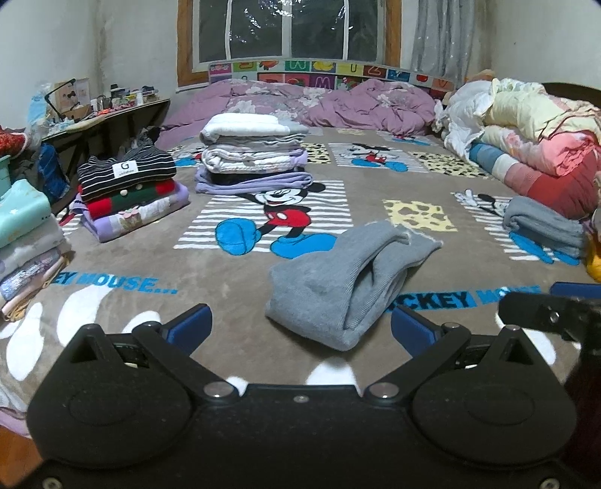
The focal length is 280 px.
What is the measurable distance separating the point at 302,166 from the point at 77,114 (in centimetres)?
164.6

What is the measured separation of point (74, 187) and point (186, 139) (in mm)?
665

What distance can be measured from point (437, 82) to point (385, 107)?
582mm

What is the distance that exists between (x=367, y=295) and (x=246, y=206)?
0.37 m

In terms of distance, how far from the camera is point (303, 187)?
64.4 cm

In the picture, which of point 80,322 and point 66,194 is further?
point 66,194

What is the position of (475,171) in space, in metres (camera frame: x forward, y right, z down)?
(0.887, 0.659, -0.269)

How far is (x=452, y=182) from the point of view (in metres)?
0.76

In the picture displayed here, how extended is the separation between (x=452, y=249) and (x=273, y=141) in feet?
1.45

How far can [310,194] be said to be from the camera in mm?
615

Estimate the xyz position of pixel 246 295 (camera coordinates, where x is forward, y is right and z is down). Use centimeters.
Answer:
(34.3, -7.0, 6.7)

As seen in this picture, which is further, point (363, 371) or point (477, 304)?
point (477, 304)

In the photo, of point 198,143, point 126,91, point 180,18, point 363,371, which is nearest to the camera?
point 363,371

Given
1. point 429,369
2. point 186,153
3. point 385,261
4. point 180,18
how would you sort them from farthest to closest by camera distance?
1. point 180,18
2. point 186,153
3. point 385,261
4. point 429,369

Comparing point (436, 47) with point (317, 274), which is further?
point (436, 47)

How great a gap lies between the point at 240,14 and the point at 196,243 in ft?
5.93

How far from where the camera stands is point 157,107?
5.481 feet

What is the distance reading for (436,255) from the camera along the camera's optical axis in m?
0.43

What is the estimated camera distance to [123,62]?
4.815 feet

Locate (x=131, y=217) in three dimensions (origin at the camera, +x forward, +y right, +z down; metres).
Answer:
(0.459, -0.323, -0.047)

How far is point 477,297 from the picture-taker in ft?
1.11

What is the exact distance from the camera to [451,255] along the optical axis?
429 mm

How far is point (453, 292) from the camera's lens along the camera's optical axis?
35.2 cm
